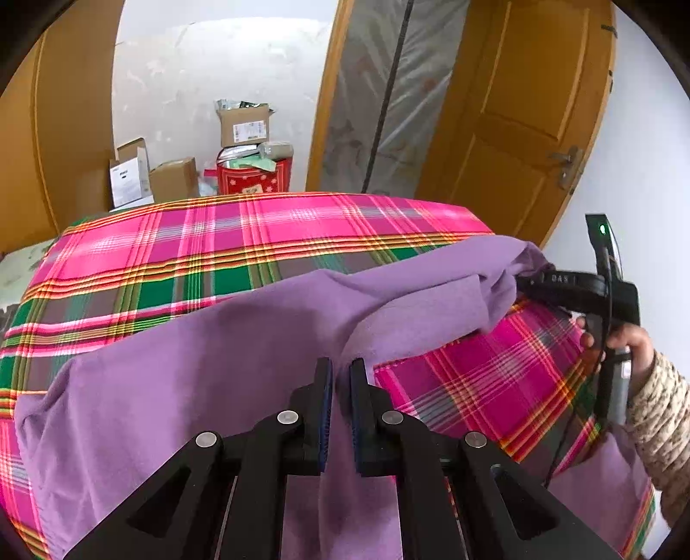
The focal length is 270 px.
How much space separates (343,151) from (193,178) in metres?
0.91

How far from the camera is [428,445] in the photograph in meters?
0.06

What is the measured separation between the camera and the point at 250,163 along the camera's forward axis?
82.8 centimetres

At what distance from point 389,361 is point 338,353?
0.04m

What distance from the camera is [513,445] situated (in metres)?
0.16

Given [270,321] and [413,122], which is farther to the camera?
[413,122]

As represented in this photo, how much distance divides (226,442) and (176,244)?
27.0 cm

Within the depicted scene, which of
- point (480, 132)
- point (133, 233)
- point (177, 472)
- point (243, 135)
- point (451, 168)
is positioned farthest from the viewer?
point (451, 168)

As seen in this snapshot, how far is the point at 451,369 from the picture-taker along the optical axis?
8.26 inches

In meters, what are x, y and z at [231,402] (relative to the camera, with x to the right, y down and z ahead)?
(-0.073, 0.068, 0.152)

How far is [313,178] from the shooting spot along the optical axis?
3.985ft

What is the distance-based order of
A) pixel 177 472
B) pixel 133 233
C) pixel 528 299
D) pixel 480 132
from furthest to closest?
pixel 480 132 → pixel 528 299 → pixel 133 233 → pixel 177 472

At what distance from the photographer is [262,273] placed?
0.823ft

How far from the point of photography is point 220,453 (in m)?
0.06

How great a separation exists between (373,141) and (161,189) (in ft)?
3.95

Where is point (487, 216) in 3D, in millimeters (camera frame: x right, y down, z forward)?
(697, -391, 1120)

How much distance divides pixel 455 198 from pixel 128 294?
60.49 inches

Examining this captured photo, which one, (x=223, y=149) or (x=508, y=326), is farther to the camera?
(x=223, y=149)

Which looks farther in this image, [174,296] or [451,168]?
[451,168]

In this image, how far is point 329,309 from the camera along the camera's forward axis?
8.48 inches

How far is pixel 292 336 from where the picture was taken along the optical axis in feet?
0.65

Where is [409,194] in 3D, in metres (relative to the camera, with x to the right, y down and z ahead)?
(0.472, -0.736, 1.777)

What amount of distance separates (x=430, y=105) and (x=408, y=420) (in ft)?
5.96
